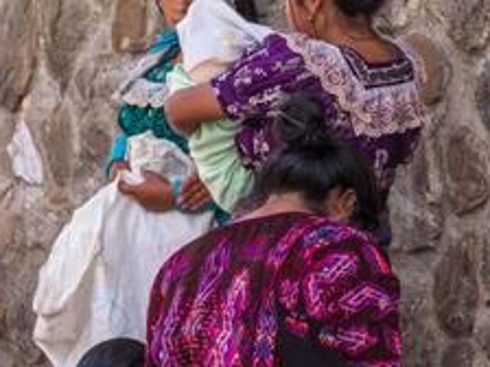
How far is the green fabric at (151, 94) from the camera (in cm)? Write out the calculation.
Edges: (172, 31), (182, 151)
True size ≈ 35.9 cm
Size in the image = √((182 - 172)² + (151 - 31)²) = 120 px
Focal length ≈ 3230 px
Depth = focal length · true size / size in the image = 3230 · 35.9 / 120 = 966.3 cm
